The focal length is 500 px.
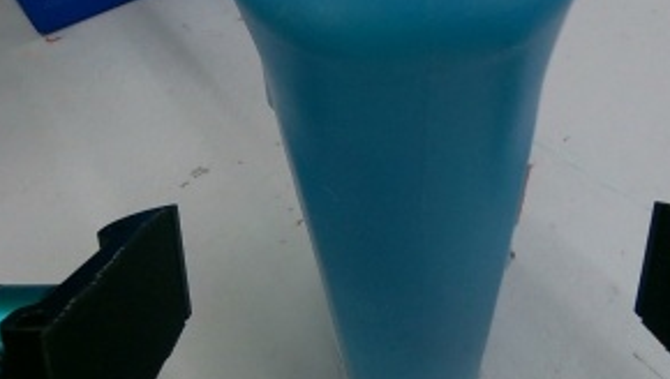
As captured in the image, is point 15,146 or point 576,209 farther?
point 15,146

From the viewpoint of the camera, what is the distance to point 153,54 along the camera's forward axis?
33.5cm

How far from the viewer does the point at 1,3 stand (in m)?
0.41

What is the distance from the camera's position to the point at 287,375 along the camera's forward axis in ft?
0.60

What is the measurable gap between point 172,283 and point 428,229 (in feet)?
0.16

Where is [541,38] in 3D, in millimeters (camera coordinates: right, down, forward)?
(25, -18, 60)

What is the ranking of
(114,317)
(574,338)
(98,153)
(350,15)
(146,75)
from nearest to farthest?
(350,15), (114,317), (574,338), (98,153), (146,75)

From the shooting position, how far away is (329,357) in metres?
0.19

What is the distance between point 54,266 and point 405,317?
18.9 cm

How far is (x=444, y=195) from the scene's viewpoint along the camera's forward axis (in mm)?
76

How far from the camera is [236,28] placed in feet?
1.13

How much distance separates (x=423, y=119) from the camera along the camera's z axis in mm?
63

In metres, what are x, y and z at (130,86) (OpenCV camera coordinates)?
(-0.125, -0.063, 0.315)

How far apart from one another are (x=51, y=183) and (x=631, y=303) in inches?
10.84

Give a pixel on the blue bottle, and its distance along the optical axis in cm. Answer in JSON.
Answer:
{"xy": [405, 149], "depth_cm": 6.8}

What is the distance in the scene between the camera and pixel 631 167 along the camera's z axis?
0.761 feet

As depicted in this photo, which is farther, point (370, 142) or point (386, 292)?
point (386, 292)

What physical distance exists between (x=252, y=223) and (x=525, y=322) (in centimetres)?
12.4
